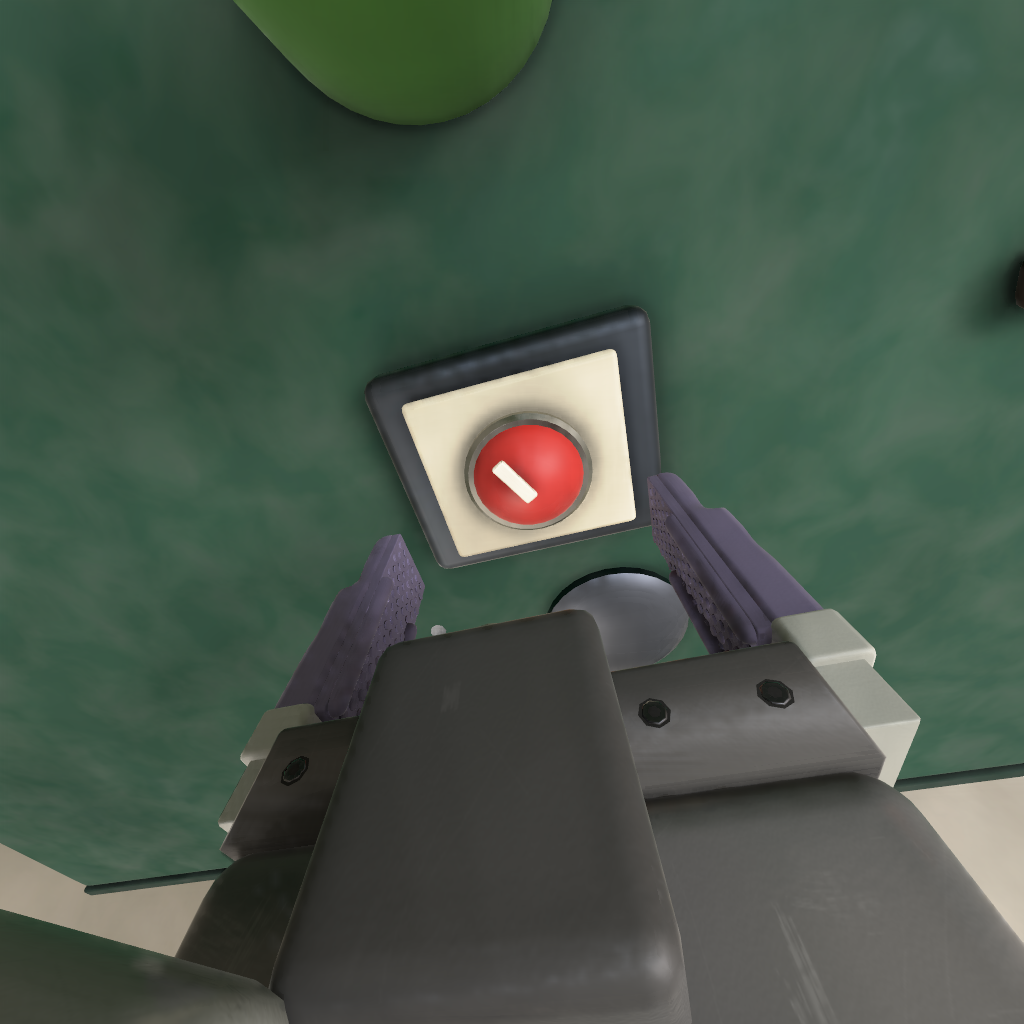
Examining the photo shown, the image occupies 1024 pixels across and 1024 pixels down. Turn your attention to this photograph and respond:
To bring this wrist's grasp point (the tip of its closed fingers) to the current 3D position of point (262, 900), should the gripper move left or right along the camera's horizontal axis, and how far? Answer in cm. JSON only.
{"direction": "left", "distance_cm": 3.9}

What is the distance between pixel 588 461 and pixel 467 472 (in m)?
0.054

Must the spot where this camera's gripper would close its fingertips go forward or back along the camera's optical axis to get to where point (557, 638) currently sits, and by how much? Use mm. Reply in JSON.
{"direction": "back", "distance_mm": 107}

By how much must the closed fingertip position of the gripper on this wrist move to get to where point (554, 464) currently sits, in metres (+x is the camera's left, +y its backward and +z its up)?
(-0.011, -0.007, 0.029)

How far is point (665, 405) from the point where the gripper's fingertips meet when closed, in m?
0.105

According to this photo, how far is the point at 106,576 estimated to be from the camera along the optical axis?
25.3 cm

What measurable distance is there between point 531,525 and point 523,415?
0.053 meters

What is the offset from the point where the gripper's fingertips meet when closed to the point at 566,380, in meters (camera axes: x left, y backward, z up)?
(-0.017, -0.010, 0.064)

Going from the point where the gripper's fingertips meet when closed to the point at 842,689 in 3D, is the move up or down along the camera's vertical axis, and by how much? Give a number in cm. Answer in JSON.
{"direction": "down", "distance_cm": 2.1}

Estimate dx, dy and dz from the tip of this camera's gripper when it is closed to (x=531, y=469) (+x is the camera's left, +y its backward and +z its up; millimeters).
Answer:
(-2, -5, 27)

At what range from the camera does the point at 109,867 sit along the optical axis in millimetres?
469

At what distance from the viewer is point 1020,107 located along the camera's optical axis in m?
0.148

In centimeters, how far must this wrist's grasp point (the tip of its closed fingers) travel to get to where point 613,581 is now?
11.2

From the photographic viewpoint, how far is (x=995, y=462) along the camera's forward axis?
21.9cm

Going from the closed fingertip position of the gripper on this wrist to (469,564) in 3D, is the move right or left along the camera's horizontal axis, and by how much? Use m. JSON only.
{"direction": "left", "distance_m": 0.030}

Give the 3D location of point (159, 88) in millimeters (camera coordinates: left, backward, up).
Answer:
(126, -143, 151)

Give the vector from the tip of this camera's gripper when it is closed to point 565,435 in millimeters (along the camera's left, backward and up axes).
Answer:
(-17, -12, 42)

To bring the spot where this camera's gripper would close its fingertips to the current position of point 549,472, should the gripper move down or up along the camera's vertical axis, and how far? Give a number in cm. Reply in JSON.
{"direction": "up", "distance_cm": 2.5}

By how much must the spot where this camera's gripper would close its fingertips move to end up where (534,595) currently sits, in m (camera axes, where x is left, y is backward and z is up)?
(-0.009, -0.107, -0.046)
